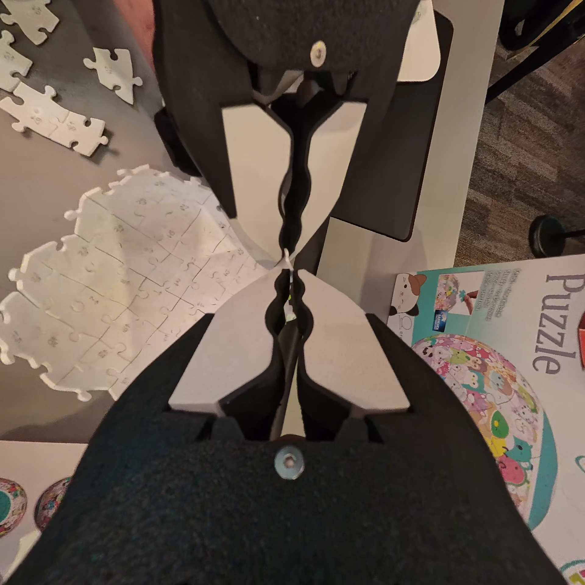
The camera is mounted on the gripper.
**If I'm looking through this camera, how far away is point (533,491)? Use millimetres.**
About 120 mm

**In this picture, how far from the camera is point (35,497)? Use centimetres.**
About 17.2 cm

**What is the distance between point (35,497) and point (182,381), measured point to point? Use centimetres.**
About 21.6 cm

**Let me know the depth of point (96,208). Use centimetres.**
About 13.2 cm

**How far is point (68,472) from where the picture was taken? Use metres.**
About 0.177 m

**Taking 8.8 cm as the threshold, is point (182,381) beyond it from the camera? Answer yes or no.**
No

